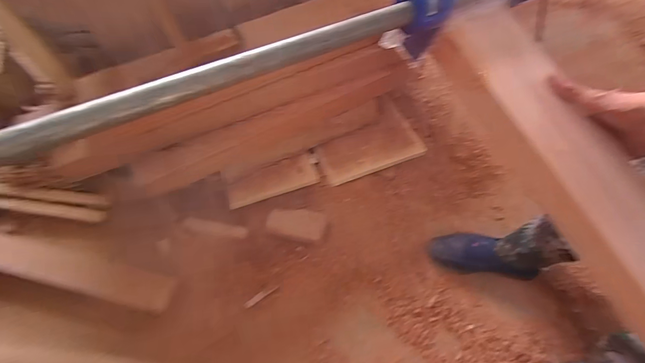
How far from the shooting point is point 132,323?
76.5 centimetres

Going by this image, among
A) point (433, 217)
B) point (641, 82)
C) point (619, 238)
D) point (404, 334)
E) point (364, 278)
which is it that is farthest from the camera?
point (641, 82)

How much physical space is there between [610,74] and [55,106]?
6.352 ft

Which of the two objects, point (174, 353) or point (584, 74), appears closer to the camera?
point (174, 353)

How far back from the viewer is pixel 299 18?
86.5cm

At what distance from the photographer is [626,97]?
0.37m

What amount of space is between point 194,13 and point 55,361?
3.106 feet

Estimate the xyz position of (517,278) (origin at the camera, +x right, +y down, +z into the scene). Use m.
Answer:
(0.466, 0.231, 0.776)

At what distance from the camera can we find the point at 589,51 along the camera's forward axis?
1.23 meters

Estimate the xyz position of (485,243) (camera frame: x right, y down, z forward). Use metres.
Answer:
(0.392, 0.148, 0.777)

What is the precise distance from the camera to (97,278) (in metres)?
0.80

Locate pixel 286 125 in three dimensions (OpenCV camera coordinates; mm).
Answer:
(-94, -146, 850)

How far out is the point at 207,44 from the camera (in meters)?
0.76

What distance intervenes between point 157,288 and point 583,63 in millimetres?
1622

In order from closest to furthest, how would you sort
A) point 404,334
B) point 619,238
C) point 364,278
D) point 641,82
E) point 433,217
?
point 619,238 < point 404,334 < point 364,278 < point 433,217 < point 641,82

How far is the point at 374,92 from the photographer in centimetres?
91.7

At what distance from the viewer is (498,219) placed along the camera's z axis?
86.2 cm

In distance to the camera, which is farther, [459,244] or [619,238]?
[459,244]

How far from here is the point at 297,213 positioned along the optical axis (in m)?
0.86

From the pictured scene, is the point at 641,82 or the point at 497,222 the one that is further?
the point at 641,82

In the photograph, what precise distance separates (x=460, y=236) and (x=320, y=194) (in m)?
0.38

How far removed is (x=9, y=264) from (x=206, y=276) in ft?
1.59

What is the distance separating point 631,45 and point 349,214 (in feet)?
4.18
